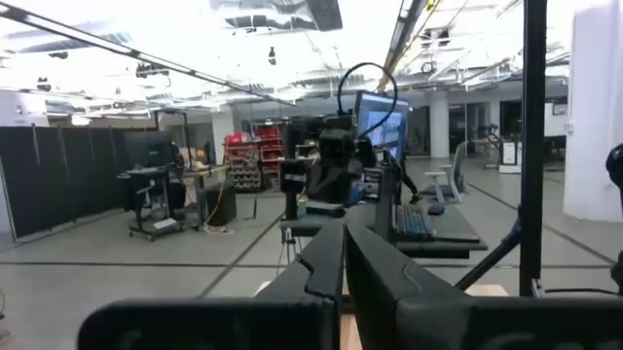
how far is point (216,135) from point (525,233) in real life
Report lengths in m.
Approximately 4.65 m
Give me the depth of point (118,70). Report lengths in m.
Approximately 4.48 m
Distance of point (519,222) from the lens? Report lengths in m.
Approximately 0.74 m
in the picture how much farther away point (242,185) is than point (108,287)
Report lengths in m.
Approximately 2.30 m
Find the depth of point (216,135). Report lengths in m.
Approximately 4.85 m
